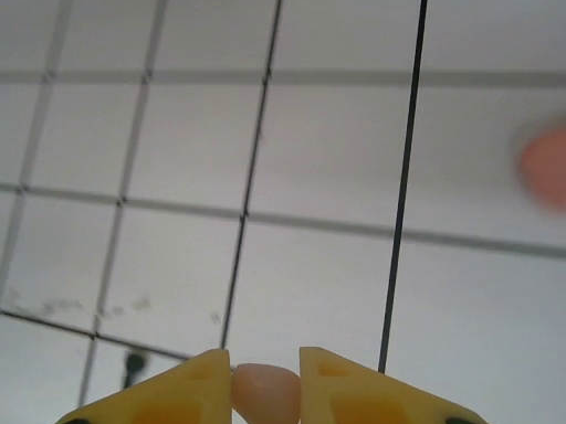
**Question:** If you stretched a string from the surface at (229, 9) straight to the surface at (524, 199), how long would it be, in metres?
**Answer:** roughly 0.241 metres

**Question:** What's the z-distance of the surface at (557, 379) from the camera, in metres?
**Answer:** Depth: 0.235 metres.

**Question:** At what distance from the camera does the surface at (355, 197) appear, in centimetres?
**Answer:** Around 27.8 centimetres.

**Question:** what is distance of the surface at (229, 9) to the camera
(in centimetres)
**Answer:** About 32.8 centimetres.

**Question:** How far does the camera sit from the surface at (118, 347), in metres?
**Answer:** The surface at (118, 347) sits about 0.301 metres away.

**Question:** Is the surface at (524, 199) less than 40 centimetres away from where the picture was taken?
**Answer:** yes

